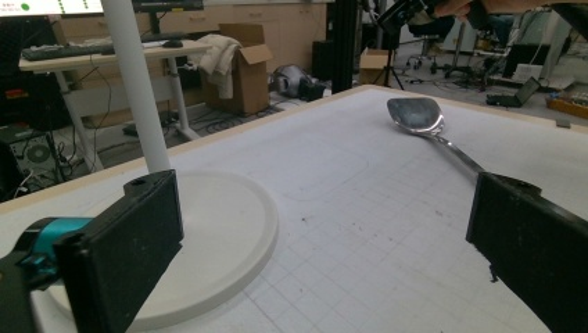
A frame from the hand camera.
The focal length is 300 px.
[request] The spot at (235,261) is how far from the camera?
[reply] Approximately 0.247 meters.
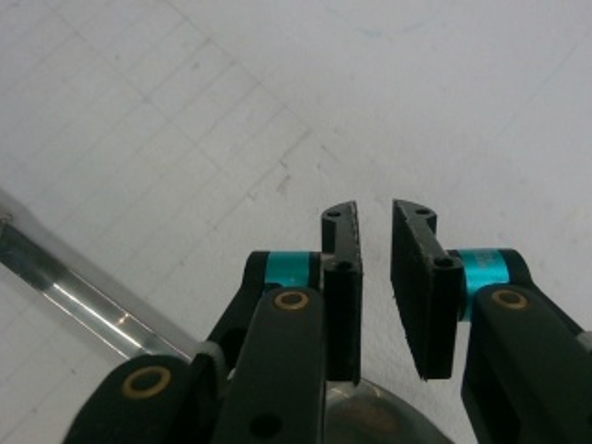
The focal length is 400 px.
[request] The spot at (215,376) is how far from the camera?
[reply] Approximately 0.063 meters.
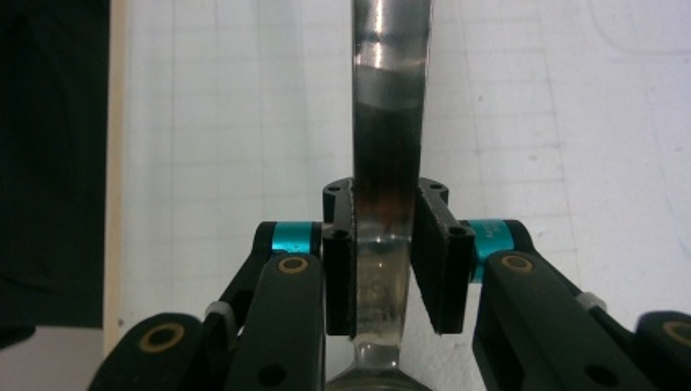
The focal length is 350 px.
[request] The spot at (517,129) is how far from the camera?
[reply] Approximately 0.203 meters.
